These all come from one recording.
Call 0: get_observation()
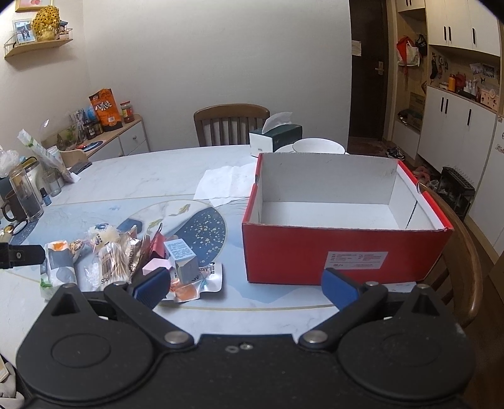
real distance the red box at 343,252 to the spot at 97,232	16in
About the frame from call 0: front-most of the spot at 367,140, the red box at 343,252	The red box at 343,252
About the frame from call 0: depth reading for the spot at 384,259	10in
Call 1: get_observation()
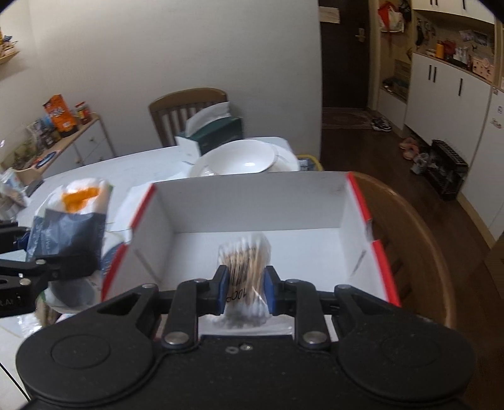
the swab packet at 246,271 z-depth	5in
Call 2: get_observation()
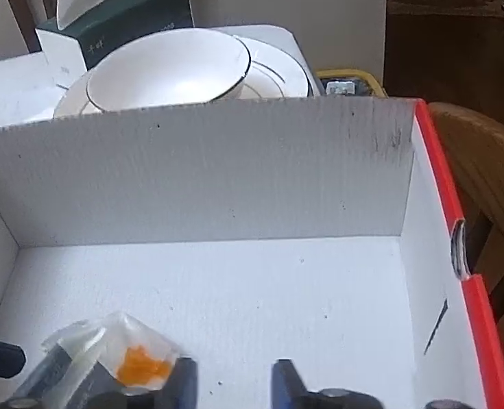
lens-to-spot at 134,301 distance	12in
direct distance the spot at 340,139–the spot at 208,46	6in
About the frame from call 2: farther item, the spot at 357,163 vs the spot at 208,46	The spot at 208,46
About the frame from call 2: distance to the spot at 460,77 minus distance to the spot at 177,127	62in
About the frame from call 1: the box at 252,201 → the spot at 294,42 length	41in
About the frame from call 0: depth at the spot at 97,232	14in
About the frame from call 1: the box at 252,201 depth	13in
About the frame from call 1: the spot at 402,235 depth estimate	13in
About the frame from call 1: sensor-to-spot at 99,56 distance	34in
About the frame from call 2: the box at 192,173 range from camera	12in
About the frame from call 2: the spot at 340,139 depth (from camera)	11in
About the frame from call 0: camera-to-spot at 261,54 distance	42in
